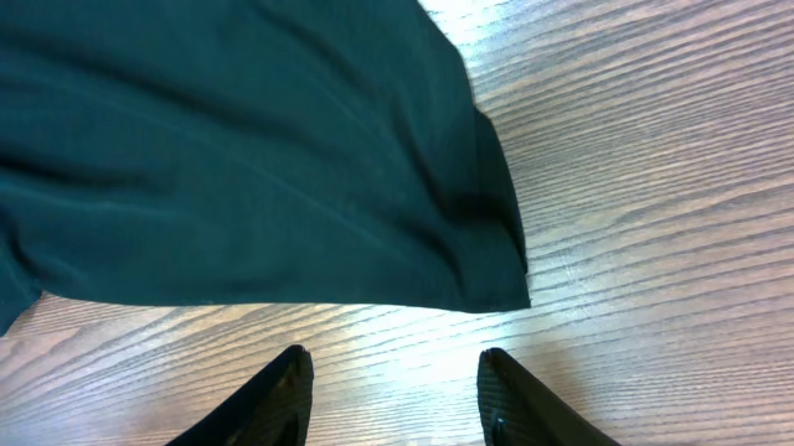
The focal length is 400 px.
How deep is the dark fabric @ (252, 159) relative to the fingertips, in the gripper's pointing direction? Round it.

16 cm.

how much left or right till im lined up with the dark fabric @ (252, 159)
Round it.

8 cm left.

